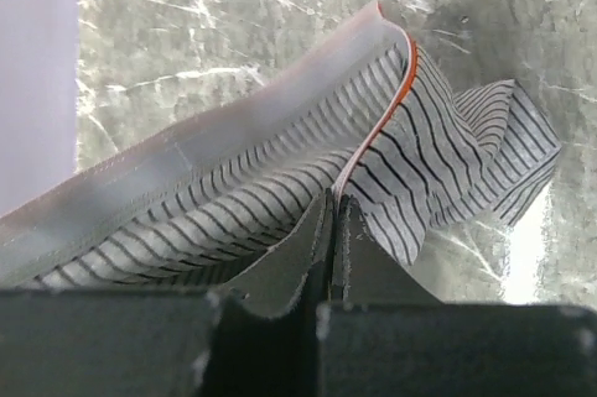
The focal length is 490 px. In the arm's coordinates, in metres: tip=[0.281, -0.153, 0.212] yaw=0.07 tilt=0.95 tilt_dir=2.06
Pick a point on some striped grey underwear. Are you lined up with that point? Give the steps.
Striped grey underwear: at (172, 197)
Where the gripper would land if lowered vertically: (403, 191)
Offset right in the picture ≈ -0.080 m
Offset up in the picture ≈ -0.003 m
Picture right, in the arm's axes = (cos(yaw), sin(yaw)) = (cos(0.07), sin(0.07)) = (0.998, 0.070)
Picture up, in the arm's axes = (-sin(yaw), cos(yaw)) = (-0.070, 0.998)
Move = offset right · picture right + offset up · picture up = -0.080 · (0.998, 0.070) + (-0.003) · (-0.070, 0.998) = (-0.080, -0.009) m
Goal = tip + move = (0.281, -0.153) + (-0.080, -0.009) = (0.201, -0.162) m
Distance to move = √((-0.080)² + (-0.009)²) = 0.081 m
Lined up (within 0.02 m)? 0.081 ≥ 0.02, so no
